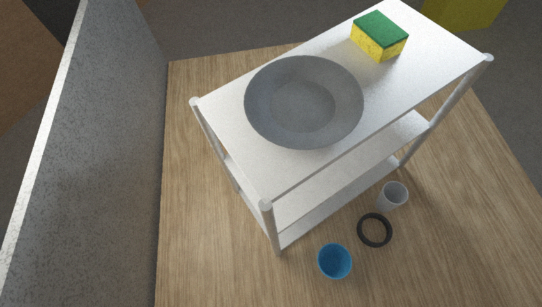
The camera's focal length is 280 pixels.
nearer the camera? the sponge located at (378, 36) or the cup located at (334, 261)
Between the cup located at (334, 261) and the sponge located at (378, 36), the nearer to the camera turns out to be the sponge.
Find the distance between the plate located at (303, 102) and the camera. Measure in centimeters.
The range from the camera to the plate located at (303, 102) is 47.3 cm.
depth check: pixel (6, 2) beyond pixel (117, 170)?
Yes
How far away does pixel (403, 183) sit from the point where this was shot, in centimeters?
The camera is separated from pixel (403, 183) by 87.5 cm.
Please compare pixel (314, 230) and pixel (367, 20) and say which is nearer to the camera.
Of pixel (367, 20) and pixel (314, 230), the one nearer the lens is pixel (367, 20).
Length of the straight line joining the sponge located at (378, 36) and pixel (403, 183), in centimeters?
A string stretched from the sponge located at (378, 36) to pixel (403, 183) would measure 54.3 cm.
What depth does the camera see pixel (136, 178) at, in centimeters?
The distance from the camera to pixel (136, 178) is 78.7 cm.
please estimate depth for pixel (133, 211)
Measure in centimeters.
From where the picture was taken, pixel (133, 211) is about 74.2 cm away.
